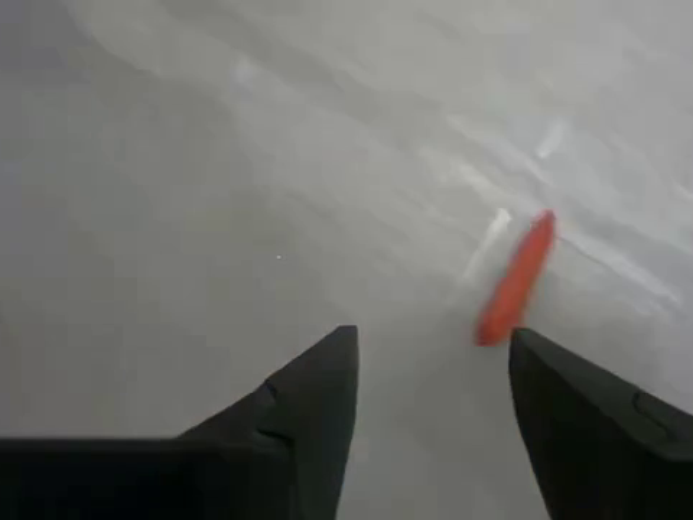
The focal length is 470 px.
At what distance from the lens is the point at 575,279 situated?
183 mm

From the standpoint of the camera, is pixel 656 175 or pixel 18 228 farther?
pixel 18 228

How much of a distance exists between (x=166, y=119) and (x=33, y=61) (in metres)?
0.11

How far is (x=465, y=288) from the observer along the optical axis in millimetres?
198

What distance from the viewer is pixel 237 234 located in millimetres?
239

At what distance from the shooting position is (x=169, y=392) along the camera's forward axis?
24.3 cm

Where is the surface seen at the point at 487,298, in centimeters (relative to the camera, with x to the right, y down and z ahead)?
(6.0, 1.6, 19.4)

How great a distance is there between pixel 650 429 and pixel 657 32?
19.1 cm

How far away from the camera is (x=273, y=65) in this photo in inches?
9.49

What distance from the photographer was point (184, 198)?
0.25 metres

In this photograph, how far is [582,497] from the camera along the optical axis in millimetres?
70

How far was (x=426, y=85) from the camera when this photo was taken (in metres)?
0.21

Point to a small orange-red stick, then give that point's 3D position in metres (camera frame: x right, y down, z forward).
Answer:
(517, 278), at (0.070, 0.007, 0.186)

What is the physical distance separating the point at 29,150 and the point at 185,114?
10.8cm

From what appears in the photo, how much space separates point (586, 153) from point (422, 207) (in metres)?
0.07

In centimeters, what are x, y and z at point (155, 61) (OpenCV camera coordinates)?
(-10.4, -10.9, 26.7)

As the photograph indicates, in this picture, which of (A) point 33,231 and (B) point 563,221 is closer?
(B) point 563,221
